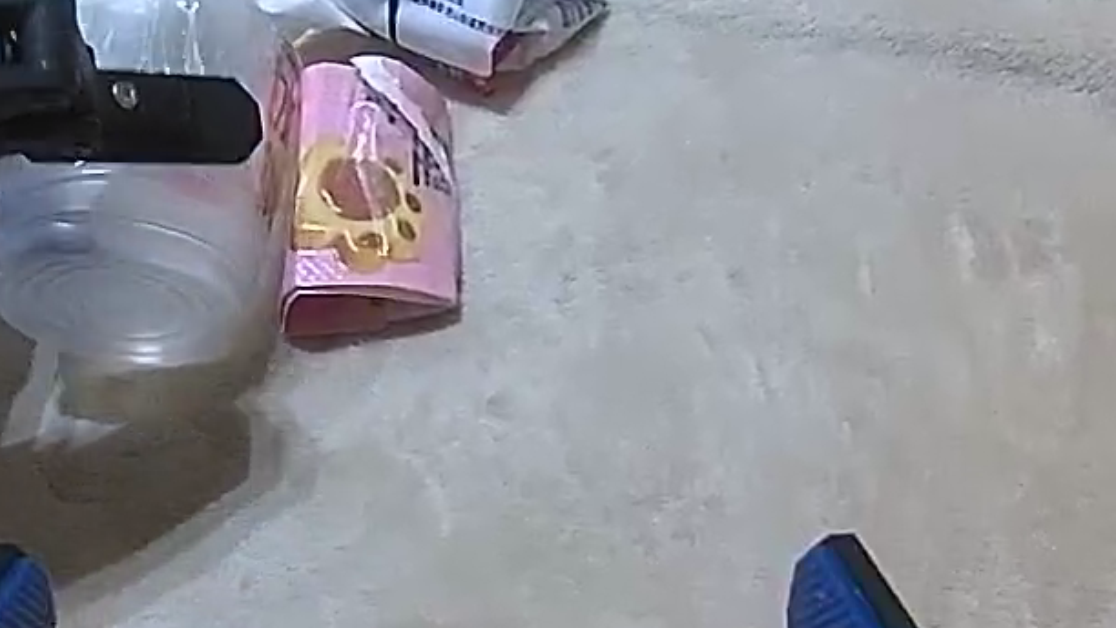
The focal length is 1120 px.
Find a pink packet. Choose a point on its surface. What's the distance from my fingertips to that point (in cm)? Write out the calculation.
Where the fingertips would meet: at (418, 582), depth ≈ 12.9 cm
Pink packet: at (380, 251), depth ≈ 24.5 cm
Forward = object depth - fingertip depth = 24.5 - 12.9 = 11.6 cm
Right of the fingertips ≈ -0.8 cm
Down from the fingertips ≈ -4.1 cm
Total distance = √(forward² + right² + down²) = √(11.6² + (-0.8)² + (-4.1)²) = 12.3 cm
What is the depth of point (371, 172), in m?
0.254
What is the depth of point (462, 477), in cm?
22.1
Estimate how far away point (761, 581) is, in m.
0.186
